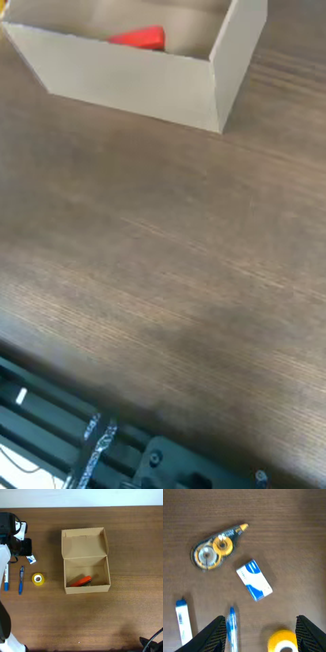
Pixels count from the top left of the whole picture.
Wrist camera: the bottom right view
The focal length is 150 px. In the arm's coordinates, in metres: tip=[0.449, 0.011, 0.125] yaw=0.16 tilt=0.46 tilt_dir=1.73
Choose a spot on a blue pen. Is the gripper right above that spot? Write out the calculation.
Blue pen: at (231, 625)
Going straight down, the gripper lands at: (262, 594)
Error right in the image ≈ -0.045 m
Error up in the image ≈ -0.047 m
Image right, in the arm's axes = (cos(yaw), sin(yaw)) = (cos(0.16), sin(0.16)) = (0.987, 0.159)
Image up, in the arm's axes = (-sin(yaw), cos(yaw)) = (-0.159, 0.987)
Move = error right × image right + error up × image up = -0.045 × (0.987, 0.159) + (-0.047) × (-0.159, 0.987) = (-0.037, -0.054) m
New position = tip + move = (0.449, 0.011) + (-0.037, -0.054) = (0.412, -0.043) m
Distance to move = √((-0.037)² + (-0.054)²) = 0.065 m
Lined up (within 0.02 m)? 0.065 ≥ 0.02, so no
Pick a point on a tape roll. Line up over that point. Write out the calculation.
Tape roll: at (283, 642)
Going straight down, the gripper lands at: (262, 594)
Error right in the image ≈ 0.032 m
Error up in the image ≈ -0.069 m
Image right, in the arm's axes = (cos(yaw), sin(yaw)) = (cos(0.16), sin(0.16)) = (0.987, 0.159)
Image up, in the arm's axes = (-sin(yaw), cos(yaw)) = (-0.159, 0.987)
Move = error right × image right + error up × image up = 0.032 × (0.987, 0.159) + (-0.069) × (-0.159, 0.987) = (0.043, -0.063) m
New position = tip + move = (0.449, 0.011) + (0.043, -0.063) = (0.492, -0.052) m
Distance to move = √(0.043² + (-0.063)²) = 0.076 m
Lined up before the move (within 0.02 m)? 0.076 ≥ 0.02, so no
